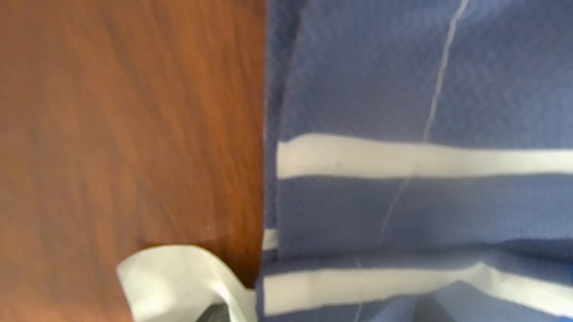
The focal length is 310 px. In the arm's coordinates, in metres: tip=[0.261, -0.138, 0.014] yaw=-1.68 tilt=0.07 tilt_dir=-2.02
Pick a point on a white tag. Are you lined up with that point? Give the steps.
White tag: at (167, 282)
Spot straight below the gripper: (327, 304)
Offset right in the picture ≈ -0.046 m
Offset up in the picture ≈ 0.012 m
Picture right, in the arm's axes = (cos(yaw), sin(yaw)) = (cos(-1.68), sin(-1.68)) = (-0.109, -0.994)
Picture up, in the arm's axes = (-sin(yaw), cos(yaw)) = (0.994, -0.109)
Move = offset right × picture right + offset up × picture up = -0.046 × (-0.109, -0.994) + 0.012 × (0.994, -0.109) = (0.017, 0.044) m
Goal = tip + move = (0.261, -0.138) + (0.017, 0.044) = (0.278, -0.094) m
Distance to move = √(0.017² + 0.044²) = 0.047 m
Lined up (within 0.02 m)? 0.047 ≥ 0.02, so no
